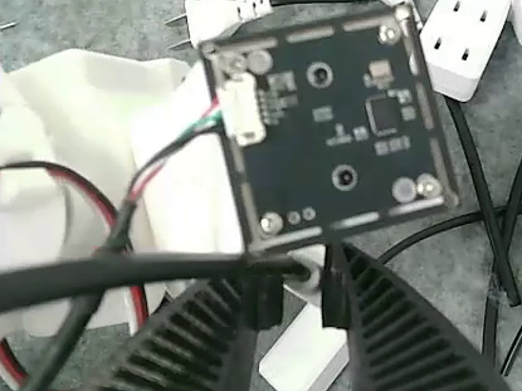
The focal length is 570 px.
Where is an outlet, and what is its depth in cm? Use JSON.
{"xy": [462, 30], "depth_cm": 24.0}
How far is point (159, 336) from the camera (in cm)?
9.5
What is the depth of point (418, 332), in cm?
9.9
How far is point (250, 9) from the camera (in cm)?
25.4
